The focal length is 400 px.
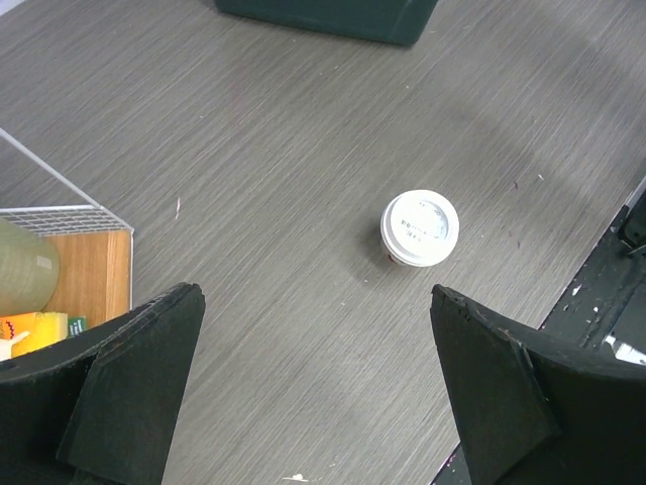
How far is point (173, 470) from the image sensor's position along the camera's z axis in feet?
1.178

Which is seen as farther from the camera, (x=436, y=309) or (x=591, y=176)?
(x=591, y=176)

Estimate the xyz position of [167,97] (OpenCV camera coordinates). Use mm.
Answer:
(-182, -171, 457)

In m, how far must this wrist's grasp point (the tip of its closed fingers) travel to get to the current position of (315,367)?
0.265

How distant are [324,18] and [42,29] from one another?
0.336 m

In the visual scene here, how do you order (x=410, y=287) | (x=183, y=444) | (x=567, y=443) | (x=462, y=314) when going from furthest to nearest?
1. (x=410, y=287)
2. (x=183, y=444)
3. (x=462, y=314)
4. (x=567, y=443)

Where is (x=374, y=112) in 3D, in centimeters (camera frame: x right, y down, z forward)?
(6.1, -15.8, 47.6)

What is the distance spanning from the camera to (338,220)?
17.16 inches

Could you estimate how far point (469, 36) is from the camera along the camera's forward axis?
519 mm

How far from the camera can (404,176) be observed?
0.457 metres

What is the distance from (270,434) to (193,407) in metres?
0.077

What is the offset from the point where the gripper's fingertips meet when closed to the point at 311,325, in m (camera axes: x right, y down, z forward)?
(-0.009, 0.064, 0.254)

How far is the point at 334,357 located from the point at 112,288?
0.749 ft

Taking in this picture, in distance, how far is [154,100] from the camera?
17.92 inches

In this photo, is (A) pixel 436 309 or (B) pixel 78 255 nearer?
(A) pixel 436 309

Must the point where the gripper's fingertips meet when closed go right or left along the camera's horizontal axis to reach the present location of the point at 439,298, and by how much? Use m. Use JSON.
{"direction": "right", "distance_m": 0.044}

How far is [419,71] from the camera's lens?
0.497m

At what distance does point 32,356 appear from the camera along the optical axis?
0.080 m

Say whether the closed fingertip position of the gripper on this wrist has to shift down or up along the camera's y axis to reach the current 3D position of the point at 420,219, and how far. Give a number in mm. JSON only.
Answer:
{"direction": "up", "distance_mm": 42}

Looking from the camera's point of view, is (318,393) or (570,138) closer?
(318,393)

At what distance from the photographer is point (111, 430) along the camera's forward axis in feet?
0.278

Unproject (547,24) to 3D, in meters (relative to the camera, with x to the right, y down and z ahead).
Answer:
(0.306, -0.300, 0.536)

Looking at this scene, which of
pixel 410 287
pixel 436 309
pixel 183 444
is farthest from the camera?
pixel 410 287

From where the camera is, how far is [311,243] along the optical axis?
427 mm

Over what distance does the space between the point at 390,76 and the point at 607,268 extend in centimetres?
34.0

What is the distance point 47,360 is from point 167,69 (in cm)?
47.3

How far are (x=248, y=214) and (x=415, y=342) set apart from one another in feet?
0.724
